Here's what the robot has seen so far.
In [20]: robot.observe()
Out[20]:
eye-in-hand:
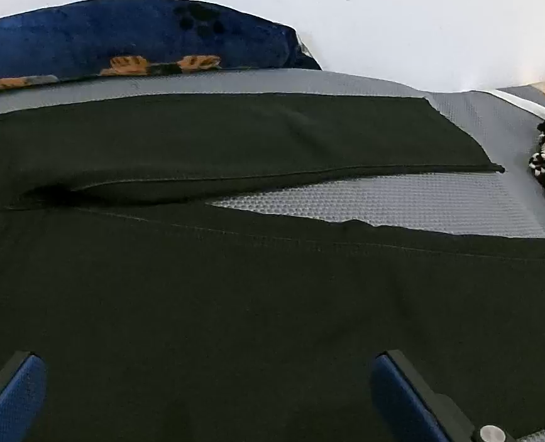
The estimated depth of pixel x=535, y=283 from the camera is 289 millimetres.
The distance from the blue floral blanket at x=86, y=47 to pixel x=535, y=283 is 599 millimetres.
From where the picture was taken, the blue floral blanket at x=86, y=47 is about 454 millimetres away.
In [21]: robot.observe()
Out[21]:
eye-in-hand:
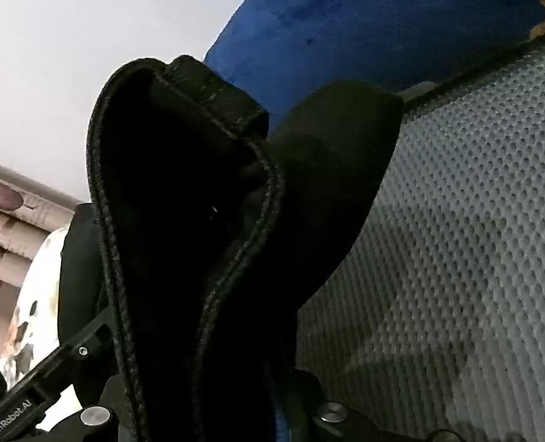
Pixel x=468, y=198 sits 160 millimetres from the camera.
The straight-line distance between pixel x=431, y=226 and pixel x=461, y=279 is 34 millimetres.
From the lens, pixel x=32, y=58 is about 567 millimetres away.
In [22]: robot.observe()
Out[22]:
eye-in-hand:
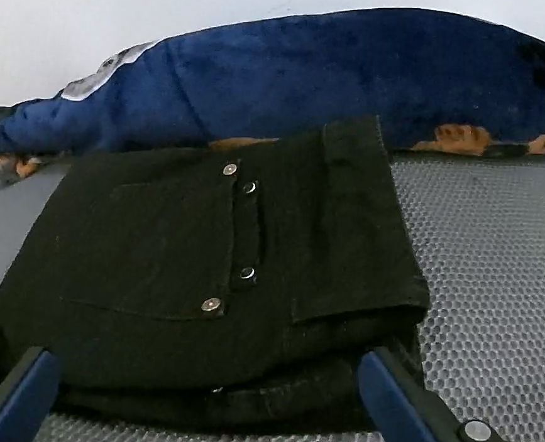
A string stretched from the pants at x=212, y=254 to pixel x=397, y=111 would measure 190 millimetres.
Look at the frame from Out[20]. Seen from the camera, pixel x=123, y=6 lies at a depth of 463 millimetres.
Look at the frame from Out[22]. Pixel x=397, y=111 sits 299 millimetres from the camera.
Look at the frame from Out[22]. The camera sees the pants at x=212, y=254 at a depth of 245 millimetres.
